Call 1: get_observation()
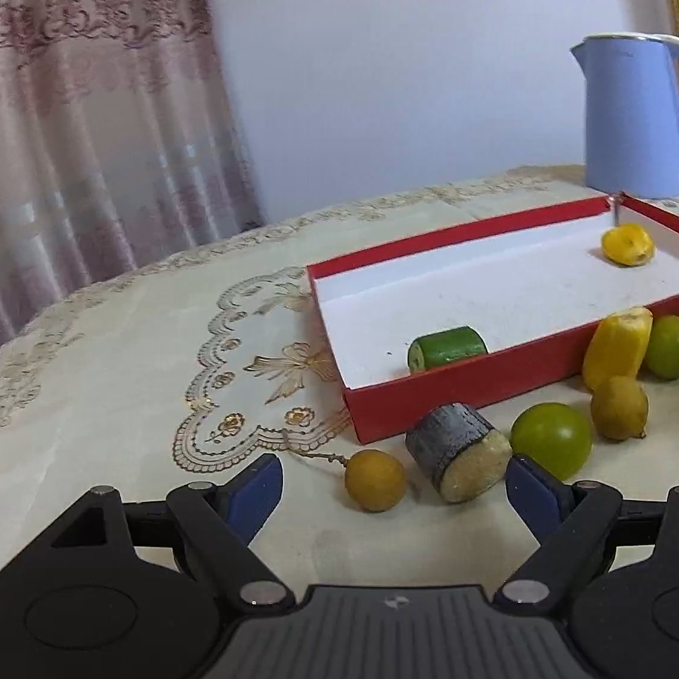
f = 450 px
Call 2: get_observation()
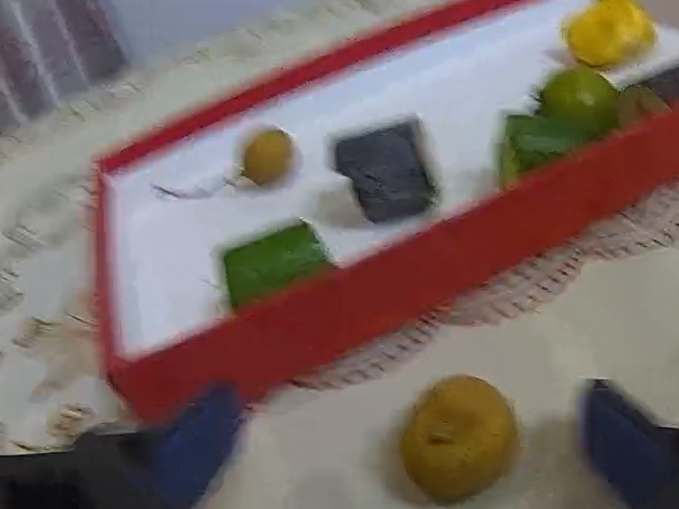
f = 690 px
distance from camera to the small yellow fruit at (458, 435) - 14.9 centimetres
